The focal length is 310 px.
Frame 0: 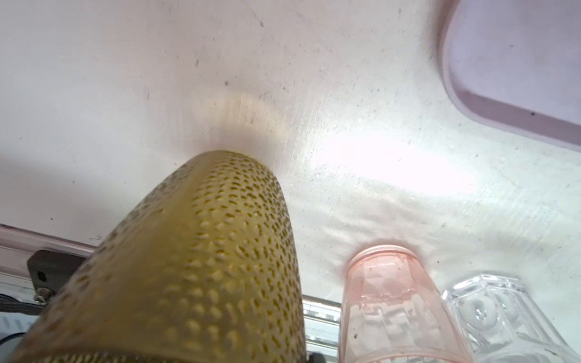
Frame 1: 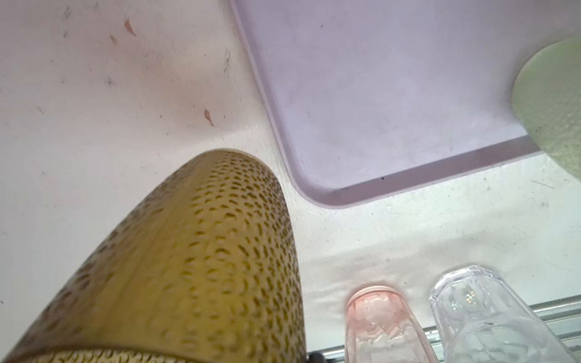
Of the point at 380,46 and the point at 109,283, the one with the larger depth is the point at 380,46.
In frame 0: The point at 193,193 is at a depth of 10.3 cm.
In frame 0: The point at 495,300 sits 19.7 cm from the camera.
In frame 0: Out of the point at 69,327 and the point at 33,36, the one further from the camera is the point at 33,36.
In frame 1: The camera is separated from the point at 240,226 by 9.6 cm.
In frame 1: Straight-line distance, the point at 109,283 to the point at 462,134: 21.4 cm.
